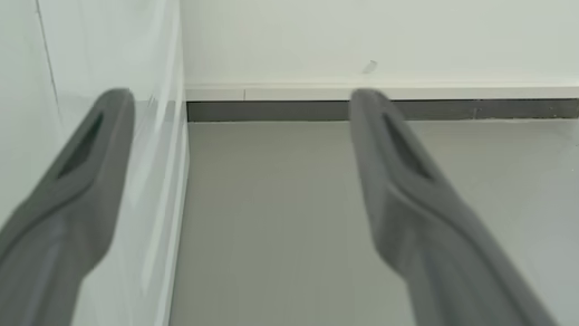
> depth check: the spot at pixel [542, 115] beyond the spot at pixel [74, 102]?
Yes
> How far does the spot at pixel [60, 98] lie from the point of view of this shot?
Along the camera's viewing axis, the spot at pixel [60, 98] is 247 mm out.
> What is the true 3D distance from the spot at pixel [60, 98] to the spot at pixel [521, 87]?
Between the spot at pixel [60, 98] and the spot at pixel [521, 87], the distance is 883 mm.
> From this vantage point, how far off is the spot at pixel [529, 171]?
The spot at pixel [529, 171] sits 910 mm from the camera.
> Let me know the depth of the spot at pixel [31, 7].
In camera coordinates, the spot at pixel [31, 7] has a depth of 209 mm.
